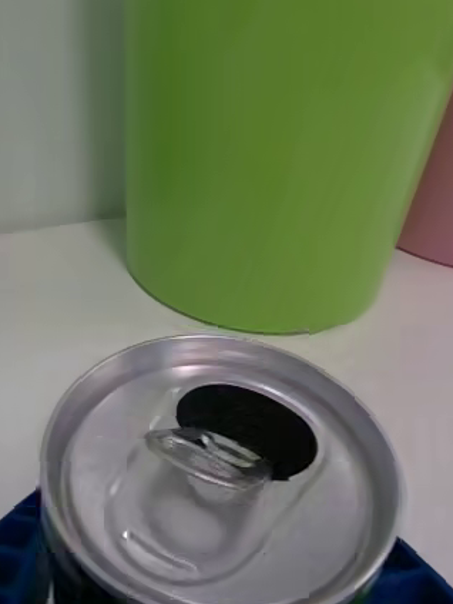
For the point at x=401, y=106 versus the point at x=395, y=373, closer to the camera is the point at x=401, y=106.
The z-distance from the camera to the point at x=445, y=428 is 24.3 centimetres.
Between the point at x=69, y=331 and the point at x=356, y=2, the lens is nearest to the point at x=356, y=2.
The estimated depth of the point at x=378, y=70 from the camera is 21.8 centimetres.
The direct distance between the point at x=445, y=428 and the point at x=170, y=131 works out to 17.4 centimetres.
Measured from the camera, the point at x=170, y=131 is 24.3 centimetres away.
